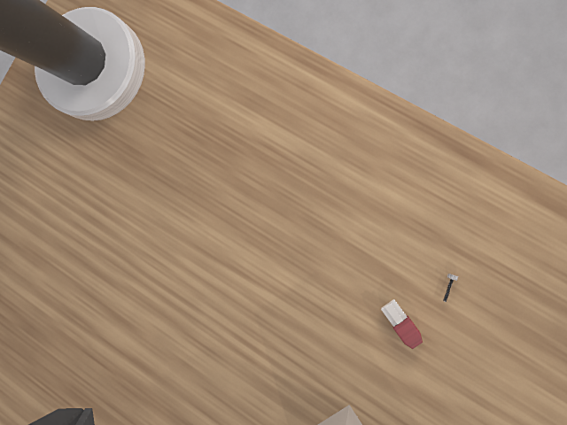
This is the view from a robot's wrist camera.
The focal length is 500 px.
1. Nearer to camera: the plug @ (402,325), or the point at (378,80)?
plug @ (402,325)
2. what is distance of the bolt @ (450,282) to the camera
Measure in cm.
35.4
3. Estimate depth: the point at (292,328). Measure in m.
0.377
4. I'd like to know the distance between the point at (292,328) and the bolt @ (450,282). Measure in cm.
12.0
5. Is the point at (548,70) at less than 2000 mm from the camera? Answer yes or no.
yes
